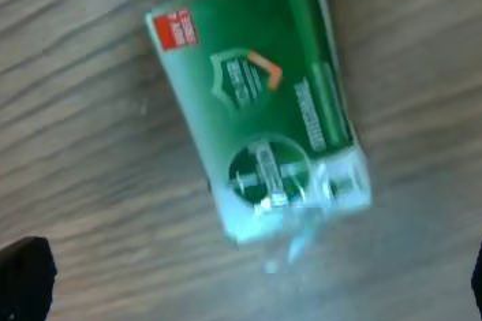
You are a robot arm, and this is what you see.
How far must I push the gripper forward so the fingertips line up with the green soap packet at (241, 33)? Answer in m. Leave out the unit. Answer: 0.063
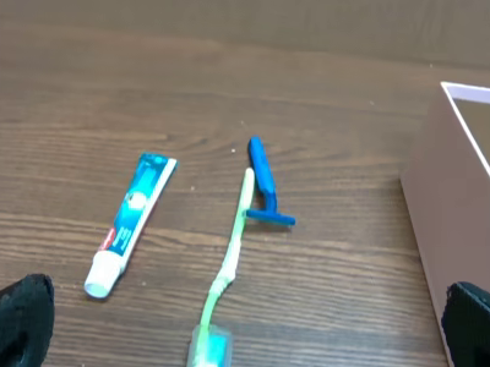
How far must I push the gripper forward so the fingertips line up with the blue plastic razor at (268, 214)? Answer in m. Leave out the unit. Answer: 0.193
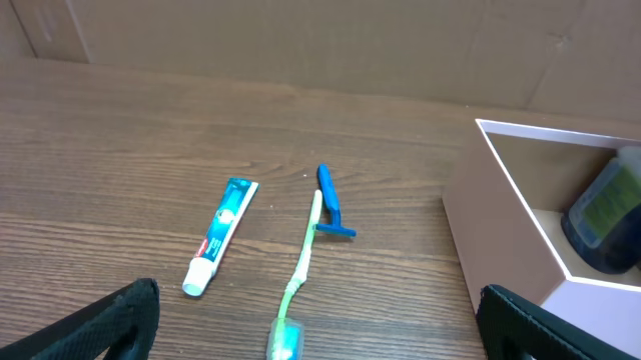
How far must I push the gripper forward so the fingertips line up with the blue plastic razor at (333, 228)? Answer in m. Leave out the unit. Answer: 0.191
